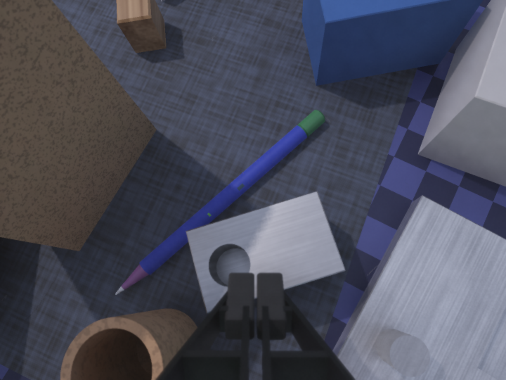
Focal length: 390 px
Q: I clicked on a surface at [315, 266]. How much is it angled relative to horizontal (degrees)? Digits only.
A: 0
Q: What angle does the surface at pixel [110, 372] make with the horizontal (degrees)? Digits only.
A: 90
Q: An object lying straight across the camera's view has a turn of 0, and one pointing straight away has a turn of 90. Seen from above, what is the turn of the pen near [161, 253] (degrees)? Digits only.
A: 41
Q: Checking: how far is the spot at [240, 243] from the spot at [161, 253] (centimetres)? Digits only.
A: 5.6
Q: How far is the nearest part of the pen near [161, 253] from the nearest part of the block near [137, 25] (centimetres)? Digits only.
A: 9.6
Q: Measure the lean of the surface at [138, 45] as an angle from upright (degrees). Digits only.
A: 0
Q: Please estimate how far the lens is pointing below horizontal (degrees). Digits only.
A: 75
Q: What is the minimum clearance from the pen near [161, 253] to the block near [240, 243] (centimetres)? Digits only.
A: 0.5
